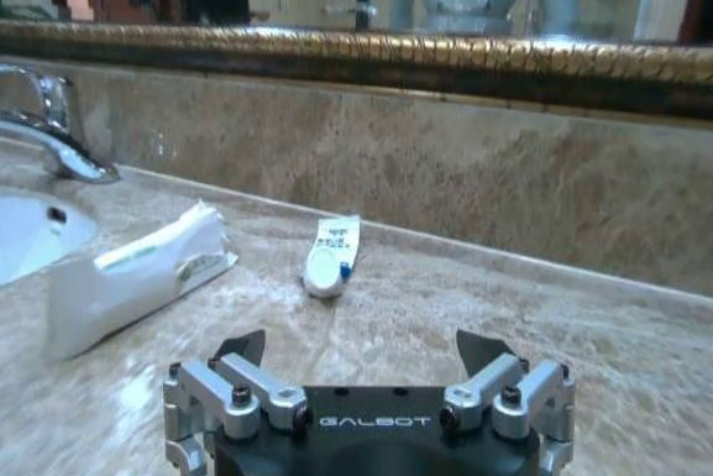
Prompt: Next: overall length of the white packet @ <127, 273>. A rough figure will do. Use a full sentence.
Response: The longest measurement of the white packet @ <127, 273> is around 15 cm.

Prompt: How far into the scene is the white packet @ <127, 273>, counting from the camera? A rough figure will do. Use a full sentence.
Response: Looking through the camera, the white packet @ <127, 273> is about 30 cm away.

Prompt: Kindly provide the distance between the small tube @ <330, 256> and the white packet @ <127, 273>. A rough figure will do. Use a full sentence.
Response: The white packet @ <127, 273> lies at a distance from the small tube @ <330, 256> of about 16 cm.

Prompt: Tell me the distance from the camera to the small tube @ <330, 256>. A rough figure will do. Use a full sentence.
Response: The camera is separated from the small tube @ <330, 256> by 35 cm.

